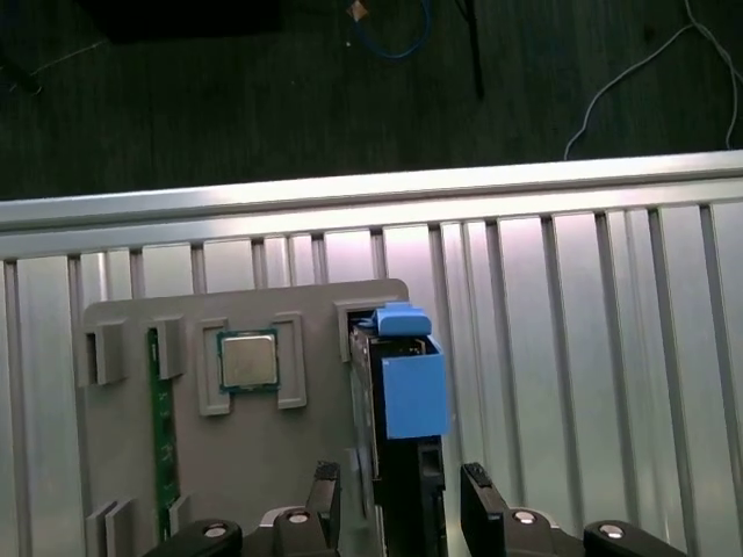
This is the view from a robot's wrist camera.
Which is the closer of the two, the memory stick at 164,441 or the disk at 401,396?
The closer one is the disk.
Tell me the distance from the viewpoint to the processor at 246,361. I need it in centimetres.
Depth: 27.9cm.
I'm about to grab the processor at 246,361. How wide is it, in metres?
Maybe 0.034m.
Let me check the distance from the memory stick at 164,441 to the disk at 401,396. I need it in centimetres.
Close to 19.0cm.
